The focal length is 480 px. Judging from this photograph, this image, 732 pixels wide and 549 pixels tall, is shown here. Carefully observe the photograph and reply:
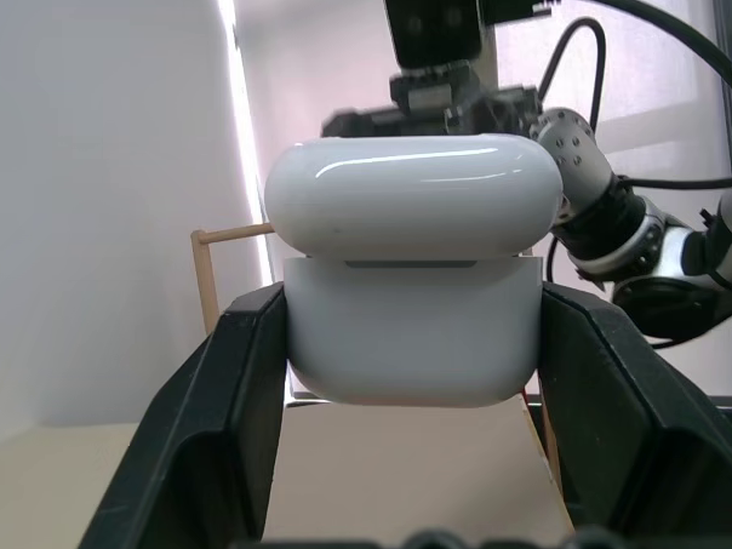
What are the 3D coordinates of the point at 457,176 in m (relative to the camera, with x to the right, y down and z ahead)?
(0.015, -0.016, 0.078)

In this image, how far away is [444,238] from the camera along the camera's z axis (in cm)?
8.1

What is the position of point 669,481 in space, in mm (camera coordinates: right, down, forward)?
(40, 27, 62)

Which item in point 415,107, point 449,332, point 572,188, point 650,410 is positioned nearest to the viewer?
point 650,410

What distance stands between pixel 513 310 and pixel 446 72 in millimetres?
149

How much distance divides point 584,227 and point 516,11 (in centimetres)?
16.1

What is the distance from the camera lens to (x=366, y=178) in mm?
79

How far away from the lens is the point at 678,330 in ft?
1.06

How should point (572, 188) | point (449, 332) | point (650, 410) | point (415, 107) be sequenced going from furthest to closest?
point (572, 188) → point (415, 107) → point (449, 332) → point (650, 410)

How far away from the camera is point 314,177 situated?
80mm

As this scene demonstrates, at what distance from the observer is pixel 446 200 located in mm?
78

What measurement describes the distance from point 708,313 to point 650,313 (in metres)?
0.03

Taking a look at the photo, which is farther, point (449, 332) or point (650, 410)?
point (449, 332)

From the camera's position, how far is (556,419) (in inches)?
3.34

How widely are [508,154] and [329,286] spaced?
0.04 metres

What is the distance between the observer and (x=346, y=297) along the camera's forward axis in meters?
0.09

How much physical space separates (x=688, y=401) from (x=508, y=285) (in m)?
0.03

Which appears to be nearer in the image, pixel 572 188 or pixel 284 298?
pixel 284 298

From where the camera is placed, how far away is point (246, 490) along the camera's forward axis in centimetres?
6.6

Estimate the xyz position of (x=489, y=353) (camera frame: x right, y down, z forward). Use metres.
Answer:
(0.023, 0.015, 0.089)

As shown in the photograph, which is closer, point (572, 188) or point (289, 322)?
point (289, 322)

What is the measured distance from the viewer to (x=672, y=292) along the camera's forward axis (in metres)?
0.32
